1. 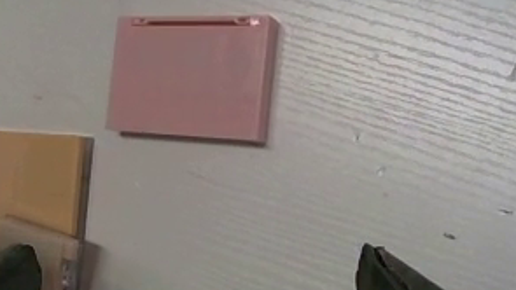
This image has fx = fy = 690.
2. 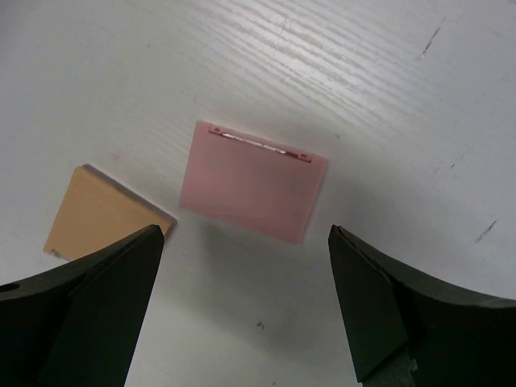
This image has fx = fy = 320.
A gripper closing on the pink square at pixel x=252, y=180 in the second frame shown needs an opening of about five centimetres.
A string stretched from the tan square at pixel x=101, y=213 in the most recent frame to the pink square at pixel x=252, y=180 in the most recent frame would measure ten centimetres.
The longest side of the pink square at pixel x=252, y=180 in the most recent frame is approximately eight centimetres.
